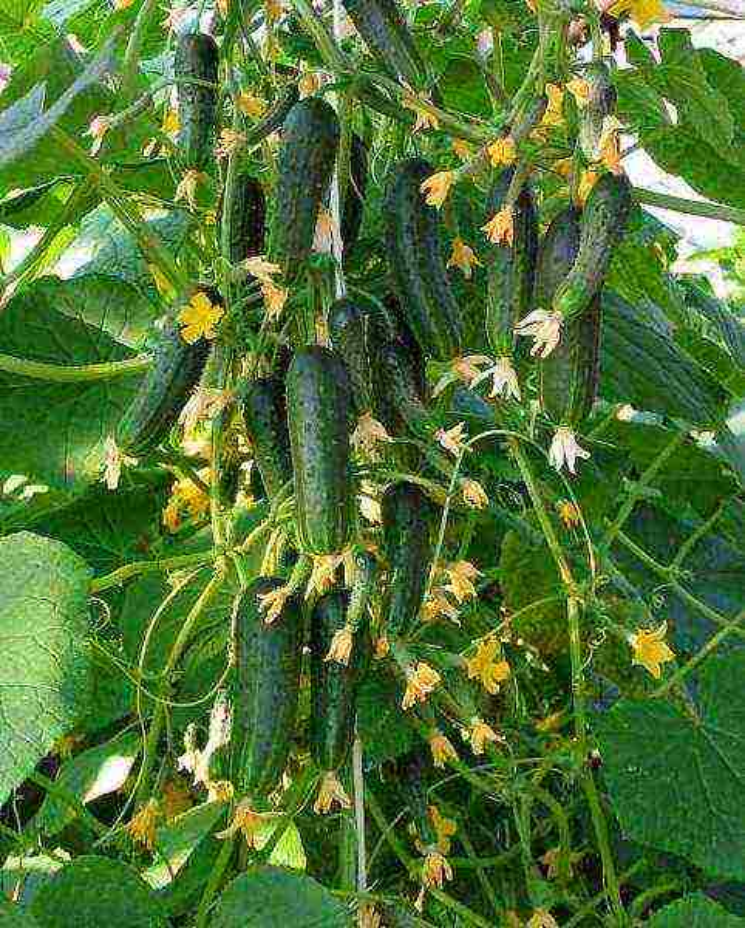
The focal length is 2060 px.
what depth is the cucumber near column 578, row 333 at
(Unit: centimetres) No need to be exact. 98 cm
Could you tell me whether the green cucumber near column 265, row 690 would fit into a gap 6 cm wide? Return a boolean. true
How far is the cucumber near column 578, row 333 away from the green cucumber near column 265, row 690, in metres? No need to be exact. 0.23 m
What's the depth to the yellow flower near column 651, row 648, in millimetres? 1092 mm
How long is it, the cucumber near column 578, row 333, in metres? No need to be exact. 0.10 m
